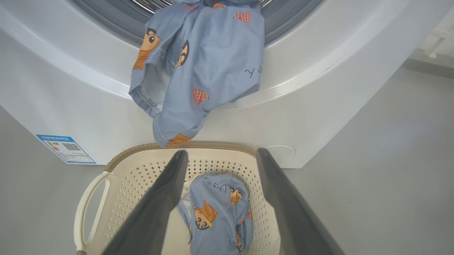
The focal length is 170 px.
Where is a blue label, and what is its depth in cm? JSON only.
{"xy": [65, 148], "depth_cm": 33.6}
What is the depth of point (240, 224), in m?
0.339
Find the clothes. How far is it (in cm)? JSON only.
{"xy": [220, 60], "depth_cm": 17.7}
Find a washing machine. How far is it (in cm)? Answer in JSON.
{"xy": [319, 92], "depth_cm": 24.2}
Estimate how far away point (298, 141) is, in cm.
34.1
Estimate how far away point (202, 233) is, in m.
0.300
